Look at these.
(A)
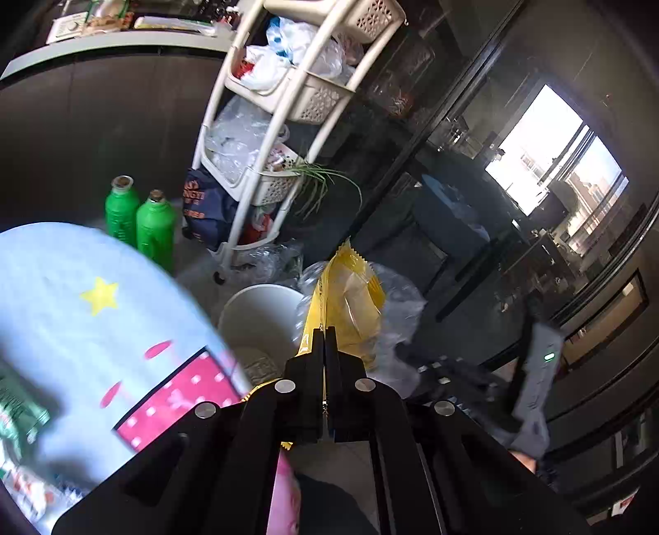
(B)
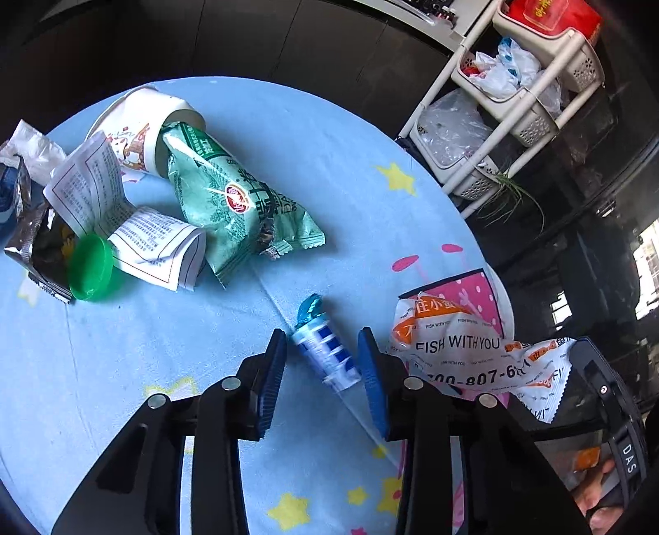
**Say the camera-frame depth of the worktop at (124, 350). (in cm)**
9.5 centimetres.

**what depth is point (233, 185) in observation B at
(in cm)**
11.8 centimetres.

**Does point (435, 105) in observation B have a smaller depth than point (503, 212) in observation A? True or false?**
True.

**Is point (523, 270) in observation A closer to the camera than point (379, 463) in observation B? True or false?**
False.

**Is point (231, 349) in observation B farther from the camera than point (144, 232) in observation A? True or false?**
False.

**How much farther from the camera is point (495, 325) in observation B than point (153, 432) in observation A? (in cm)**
5.0 centimetres.

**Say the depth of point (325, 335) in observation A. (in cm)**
11.1 centimetres.

